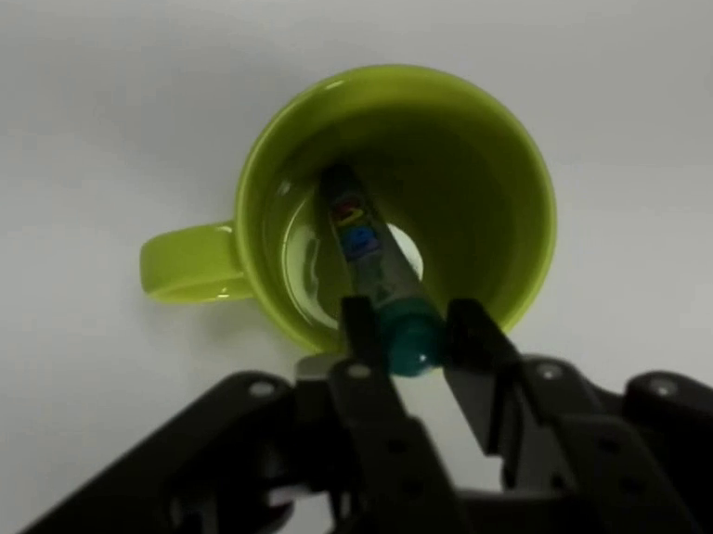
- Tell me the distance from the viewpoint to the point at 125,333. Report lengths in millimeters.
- The point at 125,333 sits about 273 mm away.
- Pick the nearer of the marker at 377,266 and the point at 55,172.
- It's the marker at 377,266.
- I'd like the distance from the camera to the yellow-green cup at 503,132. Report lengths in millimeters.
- I'd say 193 mm.
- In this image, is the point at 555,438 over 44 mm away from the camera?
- Yep
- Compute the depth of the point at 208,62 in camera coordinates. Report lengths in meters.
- Roughly 0.286 m from the viewpoint.
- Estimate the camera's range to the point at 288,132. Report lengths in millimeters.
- Depth: 191 mm.
